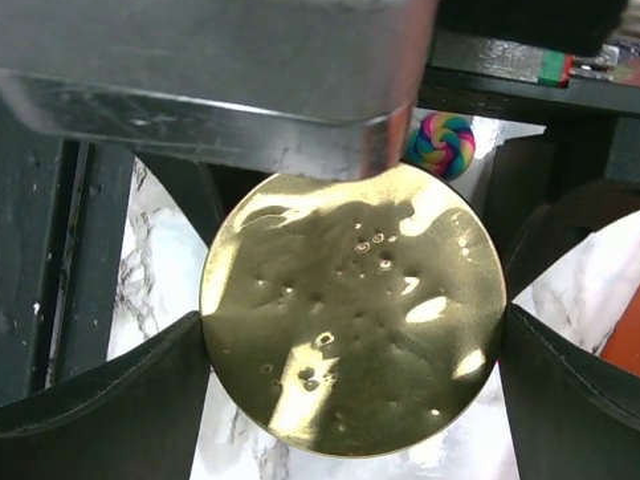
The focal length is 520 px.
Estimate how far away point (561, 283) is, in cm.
20.2
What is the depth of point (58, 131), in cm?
5.2
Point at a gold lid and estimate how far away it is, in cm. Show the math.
Pixel: (354, 295)
Opposite edges: (204, 325), (505, 300)
Size in pixels = √((505 - 204)² + (325 - 300)²) = 302 px
True size ≈ 8.0 cm
Depth = focal length × true size / size in pixels = 520 × 8.0 / 302 = 13.8 cm
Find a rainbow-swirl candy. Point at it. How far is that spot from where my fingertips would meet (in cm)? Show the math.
Where the fingertips would meet: at (356, 319), depth ≈ 14.9 cm
Rainbow-swirl candy: at (443, 145), depth ≈ 19.4 cm
Forward = object depth - fingertip depth = 19.4 - 14.9 = 4.5 cm
Right of the fingertips ≈ 3.1 cm
Down from the fingertips ≈ -5.9 cm
Total distance = √(forward² + right² + down²) = √(4.5² + 3.1² + (-5.9)²) = 8.0 cm
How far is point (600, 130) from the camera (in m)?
0.099
